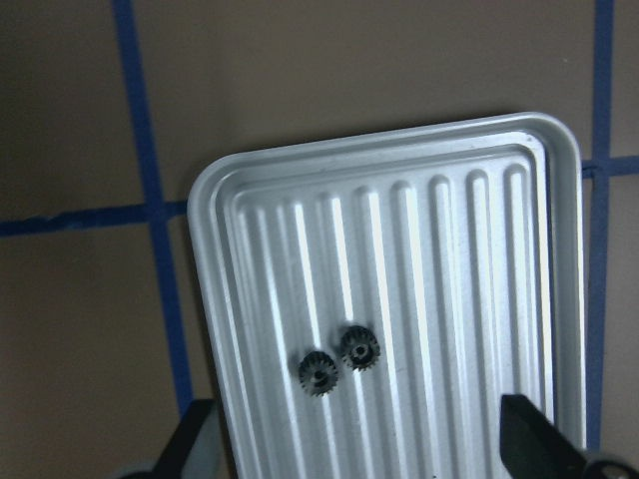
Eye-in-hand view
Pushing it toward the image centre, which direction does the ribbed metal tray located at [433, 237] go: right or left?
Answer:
left
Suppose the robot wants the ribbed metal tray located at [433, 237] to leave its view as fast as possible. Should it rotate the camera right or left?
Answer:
left
